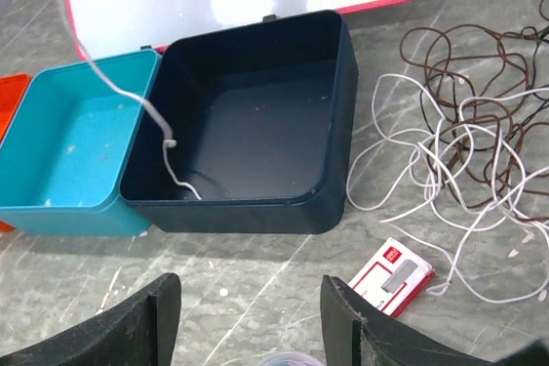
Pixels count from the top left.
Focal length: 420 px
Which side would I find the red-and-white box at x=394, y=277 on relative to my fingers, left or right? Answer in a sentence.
With respect to the fingers, the red-and-white box at x=394, y=277 is located on the right.

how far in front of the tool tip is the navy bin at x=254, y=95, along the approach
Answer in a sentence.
Counting only the direction the gripper points, the navy bin at x=254, y=95 is ahead of the jaw tips by 0.300 metres.

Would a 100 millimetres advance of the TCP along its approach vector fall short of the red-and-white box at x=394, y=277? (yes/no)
No

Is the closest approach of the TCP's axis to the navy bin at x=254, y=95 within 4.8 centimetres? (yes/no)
No

